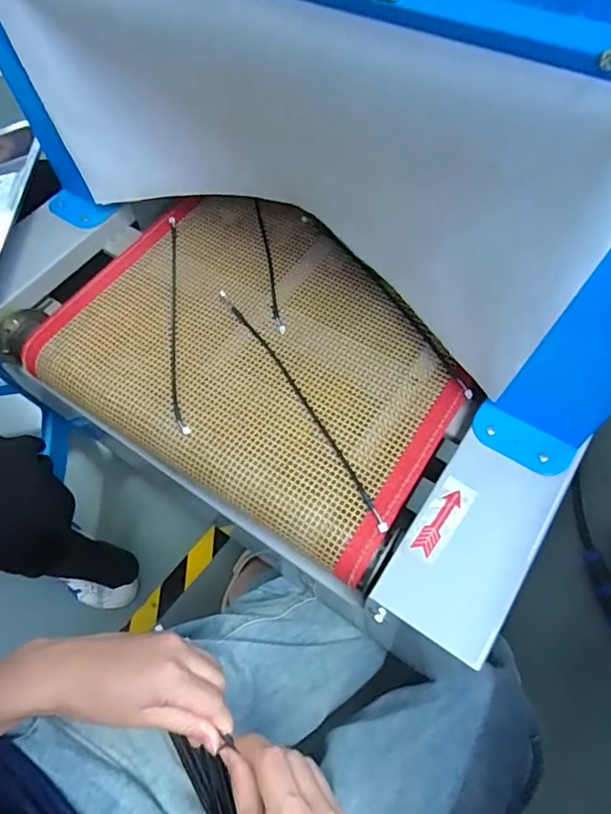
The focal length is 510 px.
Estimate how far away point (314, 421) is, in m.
0.453
